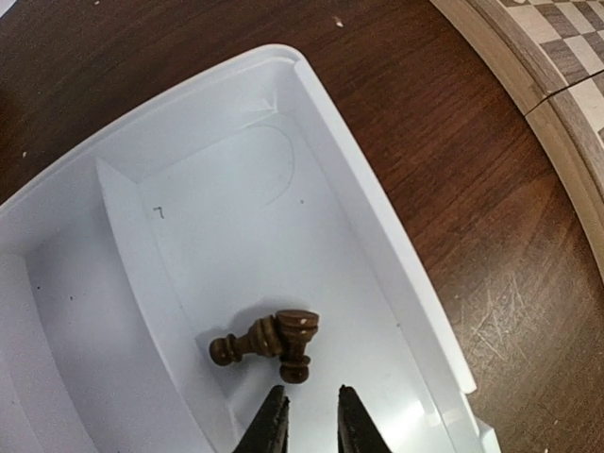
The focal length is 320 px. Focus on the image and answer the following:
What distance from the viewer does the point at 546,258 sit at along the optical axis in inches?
5.18

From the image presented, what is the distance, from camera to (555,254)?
13.2cm

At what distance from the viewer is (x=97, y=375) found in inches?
4.47

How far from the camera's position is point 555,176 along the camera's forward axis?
139 mm

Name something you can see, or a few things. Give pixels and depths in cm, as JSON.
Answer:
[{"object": "white tray", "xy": [217, 113], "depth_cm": 11.4}]

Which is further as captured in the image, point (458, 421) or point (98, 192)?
point (98, 192)

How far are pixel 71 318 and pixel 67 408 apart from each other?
47 millimetres

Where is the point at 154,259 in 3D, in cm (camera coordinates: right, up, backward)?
(-6.3, -0.9, -11.7)

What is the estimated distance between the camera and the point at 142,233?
0.12m

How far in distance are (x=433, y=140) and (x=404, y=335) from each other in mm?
90

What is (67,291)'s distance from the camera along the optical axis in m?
0.12

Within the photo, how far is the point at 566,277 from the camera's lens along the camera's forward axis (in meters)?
0.13

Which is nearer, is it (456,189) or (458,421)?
(458,421)

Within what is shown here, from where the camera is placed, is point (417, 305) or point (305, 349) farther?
point (305, 349)

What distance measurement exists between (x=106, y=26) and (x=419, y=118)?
8.01 inches

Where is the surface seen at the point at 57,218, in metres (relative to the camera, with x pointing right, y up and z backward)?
(-0.114, 0.008, -0.112)

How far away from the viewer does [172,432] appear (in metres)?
0.11

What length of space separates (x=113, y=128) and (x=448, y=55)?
0.17 metres
